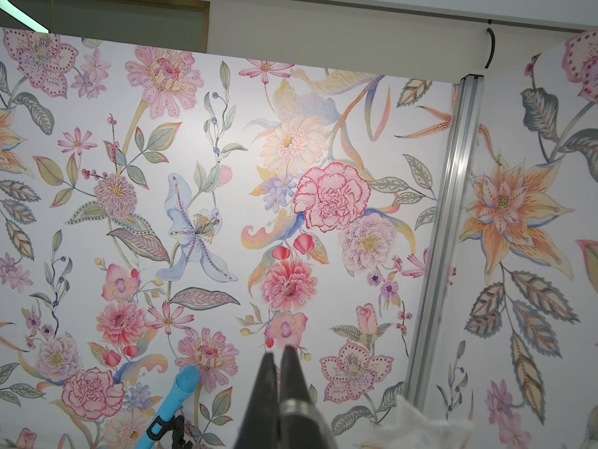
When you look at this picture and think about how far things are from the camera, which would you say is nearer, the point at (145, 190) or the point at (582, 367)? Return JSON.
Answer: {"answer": "point at (582, 367)"}
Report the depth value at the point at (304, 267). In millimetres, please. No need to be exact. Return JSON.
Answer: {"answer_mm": 644}
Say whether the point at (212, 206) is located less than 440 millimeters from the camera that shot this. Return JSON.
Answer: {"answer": false}
